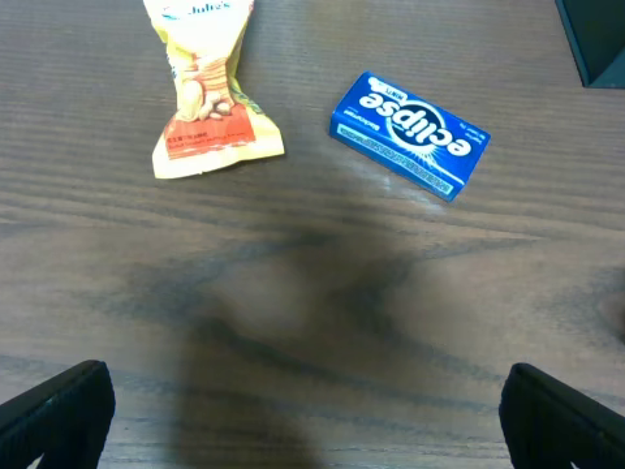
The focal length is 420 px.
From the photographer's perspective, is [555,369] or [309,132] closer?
[555,369]

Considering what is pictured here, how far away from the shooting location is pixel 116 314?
195 mm

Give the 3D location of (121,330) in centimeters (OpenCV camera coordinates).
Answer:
(-8.8, 4.4, 19.2)

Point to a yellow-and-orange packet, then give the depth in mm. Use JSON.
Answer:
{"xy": [210, 97], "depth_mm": 209}

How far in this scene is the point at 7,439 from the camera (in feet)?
0.206

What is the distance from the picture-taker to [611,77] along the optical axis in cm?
25.4

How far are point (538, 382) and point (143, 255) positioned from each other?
17.9 centimetres

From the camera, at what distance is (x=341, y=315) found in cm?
20.1

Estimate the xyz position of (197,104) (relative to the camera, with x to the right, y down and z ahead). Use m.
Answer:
(-0.058, -0.065, 0.210)

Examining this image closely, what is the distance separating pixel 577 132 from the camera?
251mm

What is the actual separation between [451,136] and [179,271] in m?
0.152

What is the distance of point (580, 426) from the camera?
69 mm

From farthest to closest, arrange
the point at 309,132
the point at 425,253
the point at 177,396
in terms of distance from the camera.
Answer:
the point at 309,132
the point at 425,253
the point at 177,396

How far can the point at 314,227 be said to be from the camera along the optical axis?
0.218 m

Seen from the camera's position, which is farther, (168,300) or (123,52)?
(123,52)

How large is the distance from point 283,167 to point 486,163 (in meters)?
0.114

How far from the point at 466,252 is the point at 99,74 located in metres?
0.232

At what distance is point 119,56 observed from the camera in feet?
0.831
